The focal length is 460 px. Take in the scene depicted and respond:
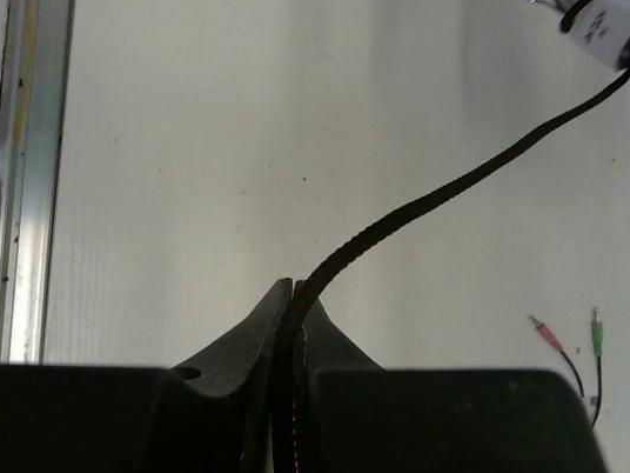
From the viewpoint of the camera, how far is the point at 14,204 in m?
0.322

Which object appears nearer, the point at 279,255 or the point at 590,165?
the point at 279,255

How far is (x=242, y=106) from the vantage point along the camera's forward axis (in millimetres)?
376

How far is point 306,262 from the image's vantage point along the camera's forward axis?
0.381 metres

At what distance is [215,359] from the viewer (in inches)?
3.23

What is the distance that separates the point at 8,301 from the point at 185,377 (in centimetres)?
31.3

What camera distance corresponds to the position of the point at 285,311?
112 mm

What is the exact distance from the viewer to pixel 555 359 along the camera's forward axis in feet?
1.474

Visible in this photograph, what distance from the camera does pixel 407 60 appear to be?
1.400ft

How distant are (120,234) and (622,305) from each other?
49.4cm

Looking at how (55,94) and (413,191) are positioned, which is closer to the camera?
(55,94)

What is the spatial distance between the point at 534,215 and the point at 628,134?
0.534 feet

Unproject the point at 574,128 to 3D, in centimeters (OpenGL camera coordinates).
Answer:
(27.1, 11.2, -48.0)

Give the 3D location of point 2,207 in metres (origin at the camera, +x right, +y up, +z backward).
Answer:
(-0.220, 0.020, -0.320)

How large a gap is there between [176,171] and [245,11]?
0.486 ft

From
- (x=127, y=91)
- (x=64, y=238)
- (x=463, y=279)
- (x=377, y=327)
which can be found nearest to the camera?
(x=64, y=238)

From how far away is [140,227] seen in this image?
1.130 feet

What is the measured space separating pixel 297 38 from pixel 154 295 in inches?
9.64

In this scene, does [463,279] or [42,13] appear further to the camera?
[463,279]

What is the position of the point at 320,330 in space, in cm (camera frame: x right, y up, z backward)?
(0.1, -2.0, -9.9)

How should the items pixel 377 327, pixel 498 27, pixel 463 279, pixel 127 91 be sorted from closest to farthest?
pixel 127 91
pixel 377 327
pixel 463 279
pixel 498 27

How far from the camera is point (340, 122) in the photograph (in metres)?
0.401

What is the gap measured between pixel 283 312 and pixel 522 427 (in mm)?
83
